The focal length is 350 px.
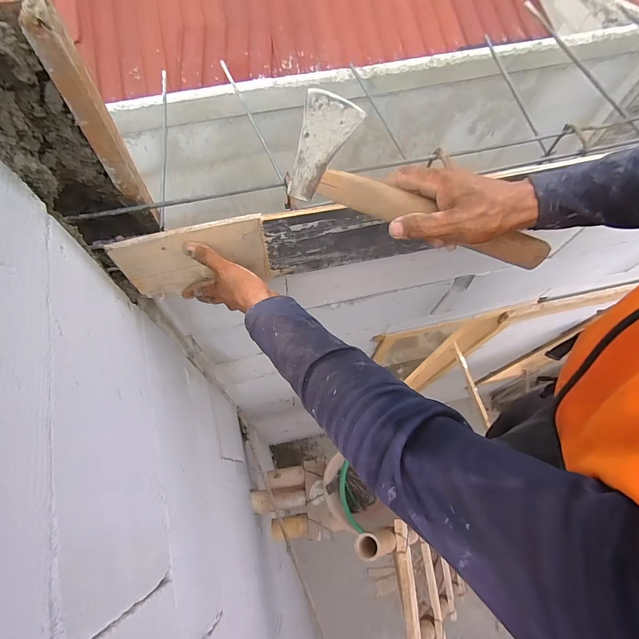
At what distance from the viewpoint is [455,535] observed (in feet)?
0.739

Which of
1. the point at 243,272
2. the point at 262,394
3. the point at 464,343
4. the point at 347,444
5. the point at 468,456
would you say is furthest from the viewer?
the point at 464,343

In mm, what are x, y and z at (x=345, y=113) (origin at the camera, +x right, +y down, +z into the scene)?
(24, -197, 346)

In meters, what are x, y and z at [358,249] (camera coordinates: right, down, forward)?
(0.060, -0.110, 0.569)

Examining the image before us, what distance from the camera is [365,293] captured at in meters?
0.760

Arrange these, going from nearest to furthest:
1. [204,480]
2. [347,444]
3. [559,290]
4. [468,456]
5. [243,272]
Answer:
[468,456] < [347,444] < [243,272] < [204,480] < [559,290]

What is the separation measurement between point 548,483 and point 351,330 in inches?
30.29

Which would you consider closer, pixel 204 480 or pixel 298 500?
pixel 204 480

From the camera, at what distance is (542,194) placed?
1.164ft

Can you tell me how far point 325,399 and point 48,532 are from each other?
233mm

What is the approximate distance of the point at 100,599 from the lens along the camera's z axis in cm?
24.2

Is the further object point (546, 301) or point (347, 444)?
point (546, 301)

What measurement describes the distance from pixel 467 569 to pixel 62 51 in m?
0.523

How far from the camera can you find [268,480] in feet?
3.909

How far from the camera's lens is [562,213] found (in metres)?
0.359

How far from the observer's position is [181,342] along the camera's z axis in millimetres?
678

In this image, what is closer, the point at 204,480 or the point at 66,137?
the point at 66,137

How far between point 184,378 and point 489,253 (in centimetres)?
54.0

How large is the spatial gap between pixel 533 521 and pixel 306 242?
0.413m

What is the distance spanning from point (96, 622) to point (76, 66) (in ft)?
1.552

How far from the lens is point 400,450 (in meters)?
0.274

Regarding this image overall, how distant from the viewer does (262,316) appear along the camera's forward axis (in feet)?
1.377

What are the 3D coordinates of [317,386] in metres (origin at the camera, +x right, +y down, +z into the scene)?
(-0.003, 0.070, 0.354)
